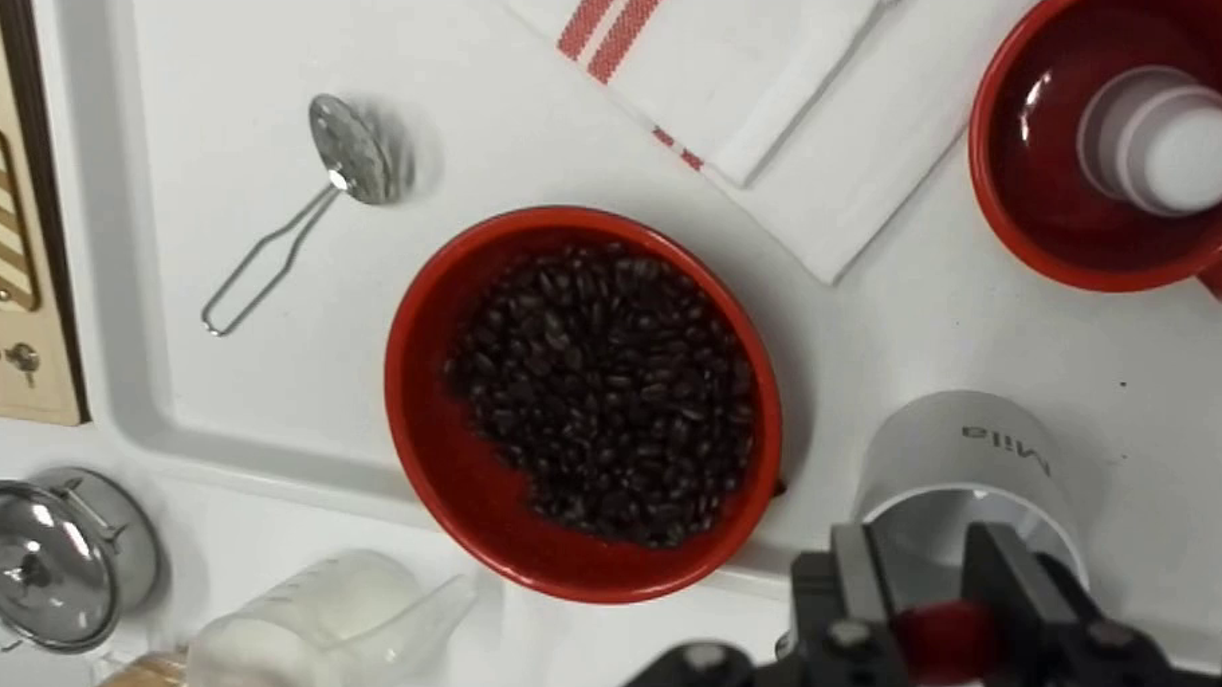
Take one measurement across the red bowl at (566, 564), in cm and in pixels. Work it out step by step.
Physical span ≈ 16.1 cm
Opposite edges: (433, 255), (732, 554)
Span in pixels = √((732 − 433)² + (554 − 255)²) = 423 px
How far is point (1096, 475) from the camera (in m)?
0.399
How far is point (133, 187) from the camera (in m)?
0.451
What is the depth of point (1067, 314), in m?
0.380
